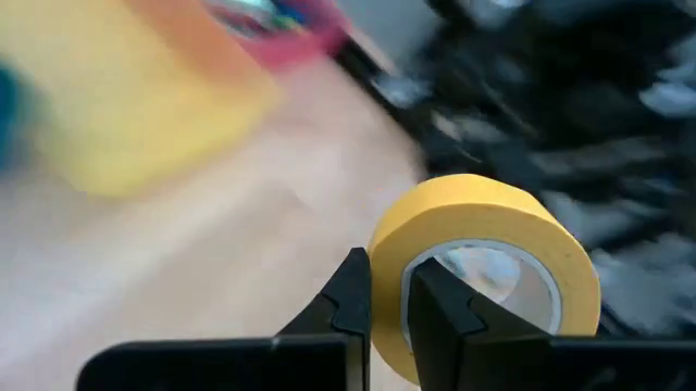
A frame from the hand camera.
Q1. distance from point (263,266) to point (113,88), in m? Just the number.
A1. 0.210

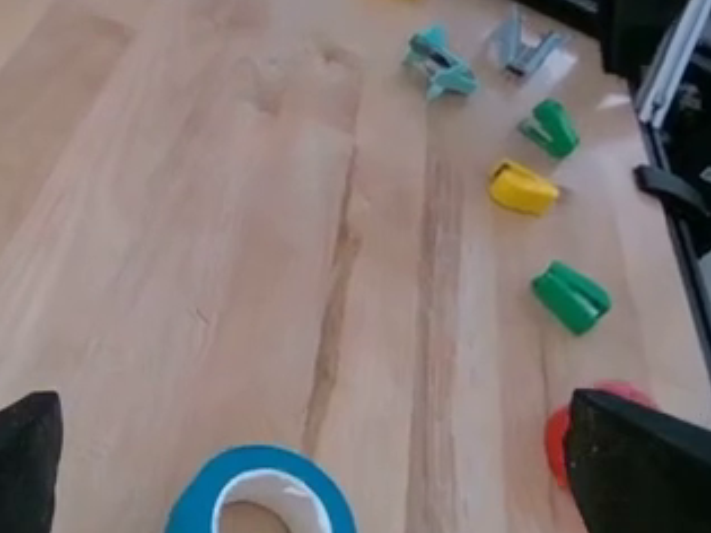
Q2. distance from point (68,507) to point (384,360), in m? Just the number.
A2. 0.156

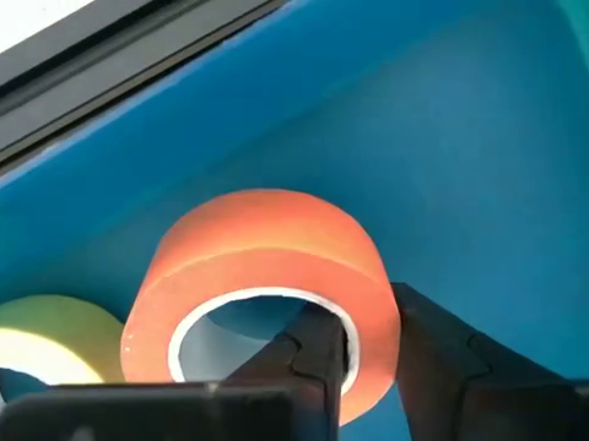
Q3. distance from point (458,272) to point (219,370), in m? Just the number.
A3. 0.081

